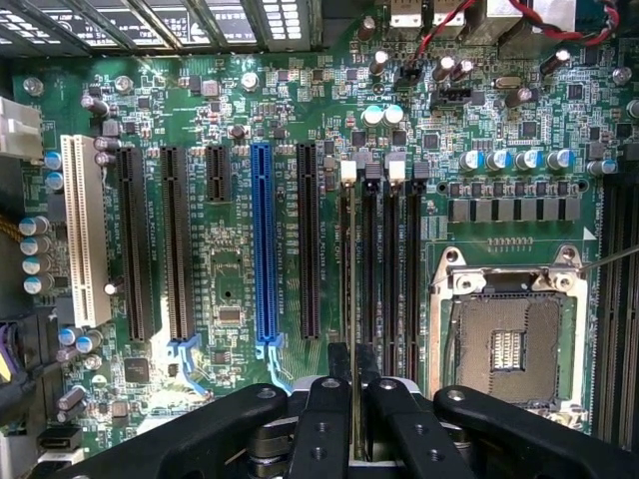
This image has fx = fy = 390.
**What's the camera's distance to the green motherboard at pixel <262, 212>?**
0.176 m

